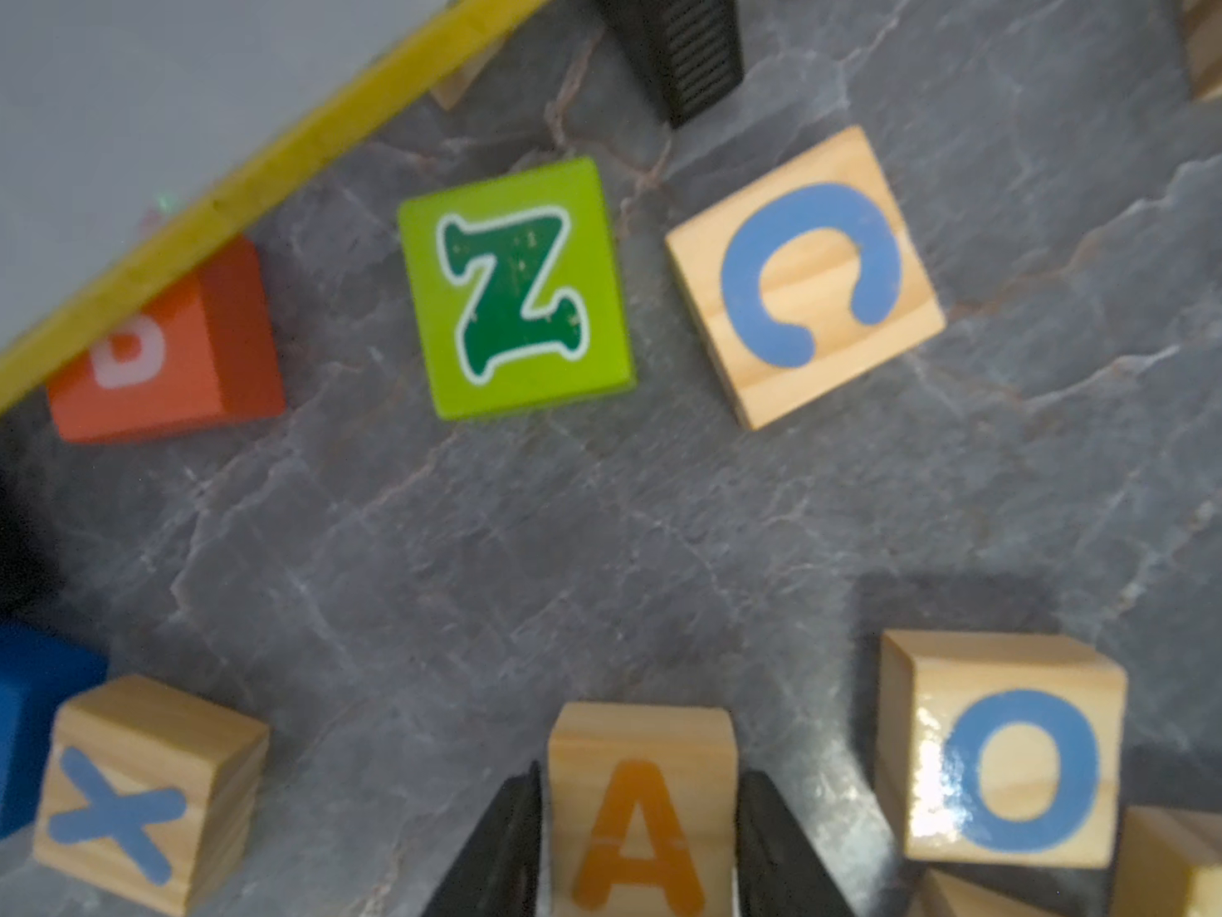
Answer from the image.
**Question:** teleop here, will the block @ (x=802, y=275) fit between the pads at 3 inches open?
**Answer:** Yes

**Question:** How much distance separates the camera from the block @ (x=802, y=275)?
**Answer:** 0.079 meters

